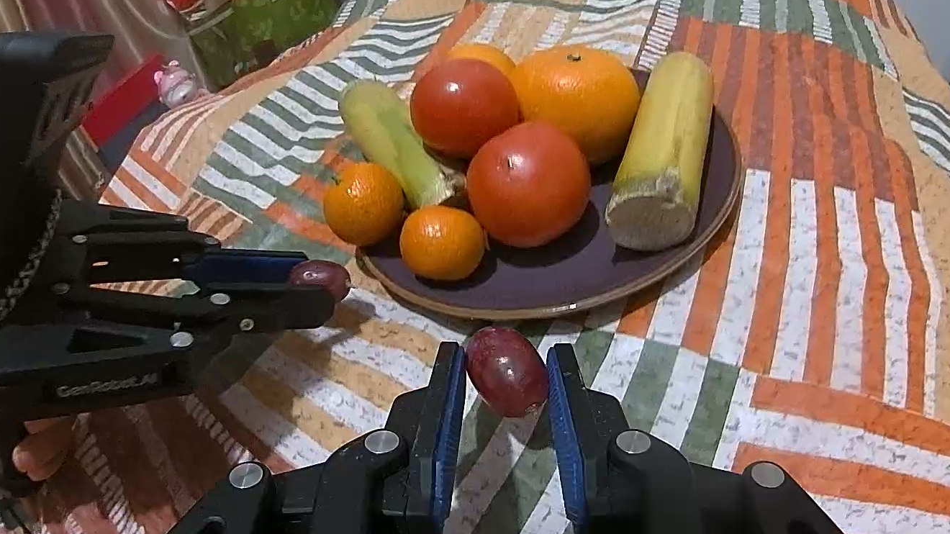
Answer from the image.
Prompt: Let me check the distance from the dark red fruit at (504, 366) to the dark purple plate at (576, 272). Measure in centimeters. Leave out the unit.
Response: 7.3

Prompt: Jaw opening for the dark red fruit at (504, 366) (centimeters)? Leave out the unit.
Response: 1.9

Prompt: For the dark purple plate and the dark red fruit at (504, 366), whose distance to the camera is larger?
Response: dark purple plate

